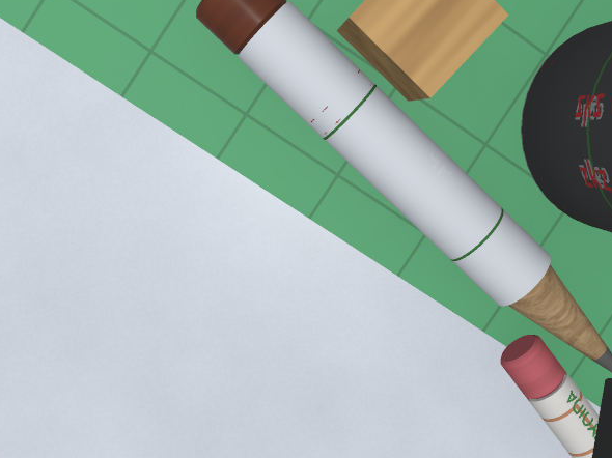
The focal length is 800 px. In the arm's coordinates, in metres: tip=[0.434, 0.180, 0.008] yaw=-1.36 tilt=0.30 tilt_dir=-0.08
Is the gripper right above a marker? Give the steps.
Marker: pixel (393, 154)
Where the gripper would land: (271, 285)
Gap right in the picture ~ 0.028 m
Gap up in the picture ~ 0.034 m
Picture right, in the arm's axes = (cos(yaw), sin(yaw)) = (cos(-1.36), sin(-1.36)) = (0.209, -0.978)
Picture up, in the arm's axes = (-sin(yaw), cos(yaw)) = (0.978, 0.209)
Move = gap right * picture right + gap up * picture up = 0.028 * (0.209, -0.978) + 0.034 * (0.978, 0.209) = (0.039, -0.020) m
New position = tip + move = (0.434, 0.180) + (0.039, -0.020) = (0.473, 0.160) m
Distance to move = sqrt(0.039**2 + (-0.020)**2) = 0.044 m
Lined up (within 0.02 m)? 0.044 >= 0.02, so no
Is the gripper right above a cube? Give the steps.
Cube: pixel (422, 25)
Where the gripper would land: (271, 285)
Gap right in the picture ~ 0.032 m
Gap up in the picture ~ 0.063 m
Picture right, in the arm's axes = (cos(yaw), sin(yaw)) = (cos(-1.36), sin(-1.36)) = (0.209, -0.978)
Picture up, in the arm's axes = (-sin(yaw), cos(yaw)) = (0.978, 0.209)
Move = gap right * picture right + gap up * picture up = 0.032 * (0.209, -0.978) + 0.063 * (0.978, 0.209) = (0.068, -0.018) m
New position = tip + move = (0.434, 0.180) + (0.068, -0.018) = (0.502, 0.162) m
Distance to move = sqrt(0.068**2 + (-0.018)**2) = 0.070 m
Lined up (within 0.02 m)? 0.070 >= 0.02, so no
